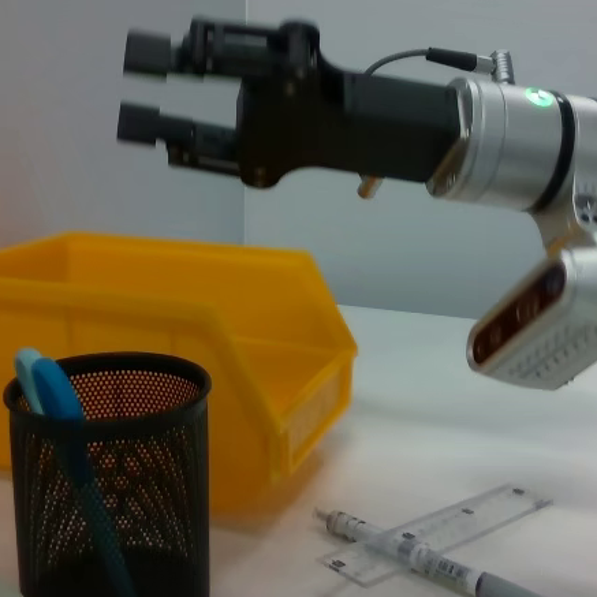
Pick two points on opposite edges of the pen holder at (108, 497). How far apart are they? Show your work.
Real span ≈ 7.6 cm
Edge pixels: (13, 477), (208, 480)
Apparent span = √((208 − 13)² + (480 − 477)²) = 195 px
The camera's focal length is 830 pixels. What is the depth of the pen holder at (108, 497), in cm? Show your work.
Distance from the camera = focal length × real span ÷ apparent span = 830 × 7.6 ÷ 195 = 32.3 cm
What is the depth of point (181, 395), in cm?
37.2
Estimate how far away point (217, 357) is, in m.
0.407
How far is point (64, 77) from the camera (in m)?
0.606
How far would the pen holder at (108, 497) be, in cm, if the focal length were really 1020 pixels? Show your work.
Distance from the camera = focal length × real span ÷ apparent span = 1020 × 7.6 ÷ 195 = 39.8 cm
